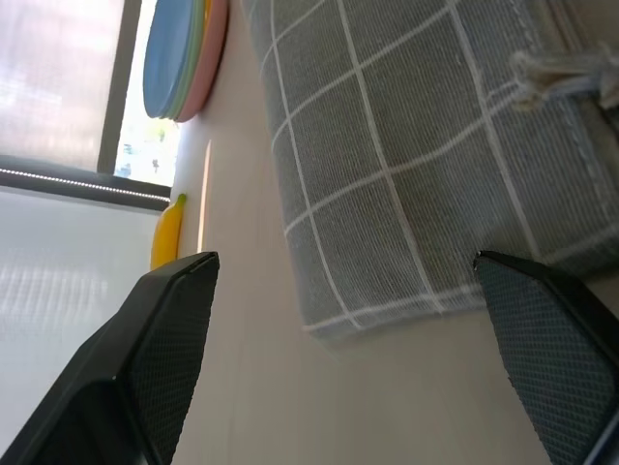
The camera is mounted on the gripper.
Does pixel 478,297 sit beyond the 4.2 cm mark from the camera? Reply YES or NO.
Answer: YES
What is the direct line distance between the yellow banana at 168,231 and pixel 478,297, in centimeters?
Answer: 46.0
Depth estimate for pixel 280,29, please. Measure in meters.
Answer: 0.166
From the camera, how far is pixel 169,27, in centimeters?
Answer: 49.7
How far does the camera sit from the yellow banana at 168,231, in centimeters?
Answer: 50.0
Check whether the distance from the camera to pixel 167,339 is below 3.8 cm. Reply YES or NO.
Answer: NO
